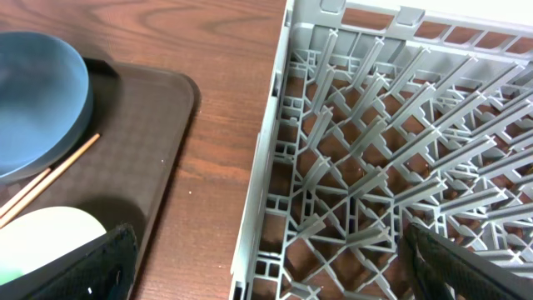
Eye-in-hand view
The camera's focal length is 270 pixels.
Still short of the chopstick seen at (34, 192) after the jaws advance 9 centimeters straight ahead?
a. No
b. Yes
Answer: b. Yes
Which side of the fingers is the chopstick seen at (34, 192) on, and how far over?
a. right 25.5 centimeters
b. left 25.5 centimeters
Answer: b. left 25.5 centimeters
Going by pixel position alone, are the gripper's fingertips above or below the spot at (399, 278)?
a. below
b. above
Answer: b. above
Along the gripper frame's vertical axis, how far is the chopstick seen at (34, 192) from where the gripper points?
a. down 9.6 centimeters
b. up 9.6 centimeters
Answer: a. down 9.6 centimeters
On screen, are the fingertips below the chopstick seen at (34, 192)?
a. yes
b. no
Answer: a. yes
